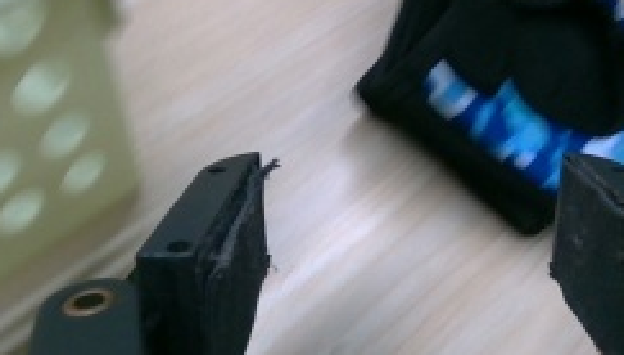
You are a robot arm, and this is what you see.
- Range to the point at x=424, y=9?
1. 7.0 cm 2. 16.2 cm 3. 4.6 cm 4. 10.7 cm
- 2
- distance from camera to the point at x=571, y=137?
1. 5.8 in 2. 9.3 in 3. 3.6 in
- 1
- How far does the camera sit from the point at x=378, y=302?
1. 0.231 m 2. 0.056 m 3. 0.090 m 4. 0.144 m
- 4
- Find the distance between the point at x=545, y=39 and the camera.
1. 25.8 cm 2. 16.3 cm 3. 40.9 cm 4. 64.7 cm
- 2
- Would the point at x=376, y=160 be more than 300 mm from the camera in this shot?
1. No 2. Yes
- 1
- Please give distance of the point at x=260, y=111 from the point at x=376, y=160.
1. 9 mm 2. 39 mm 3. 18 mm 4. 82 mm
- 2
